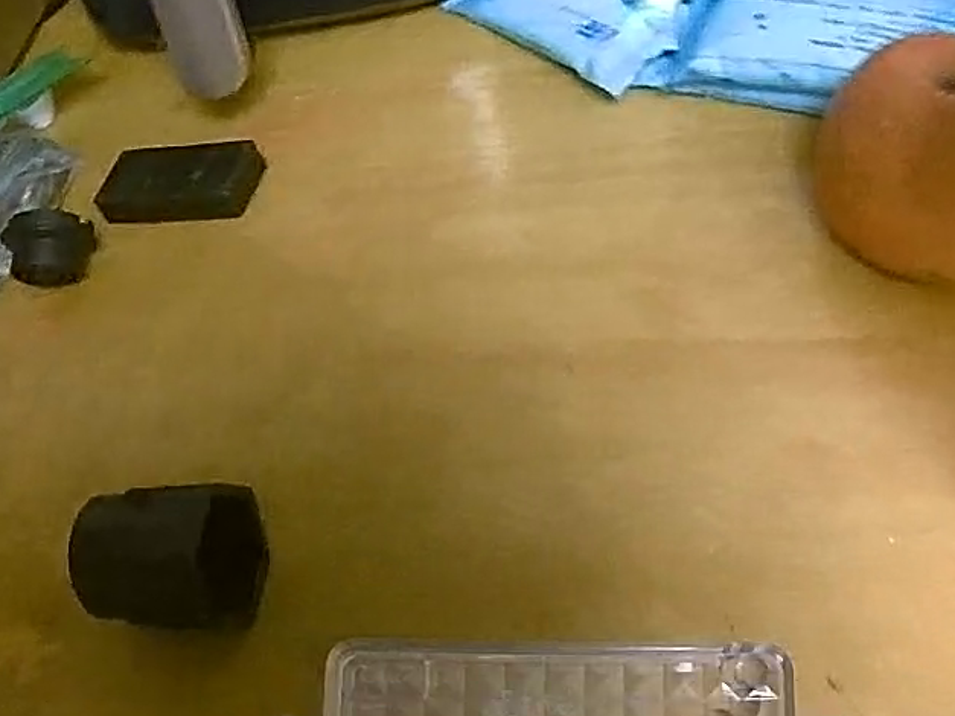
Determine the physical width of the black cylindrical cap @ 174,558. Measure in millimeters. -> approximately 40 millimetres
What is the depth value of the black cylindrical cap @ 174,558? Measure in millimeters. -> approximately 297 millimetres
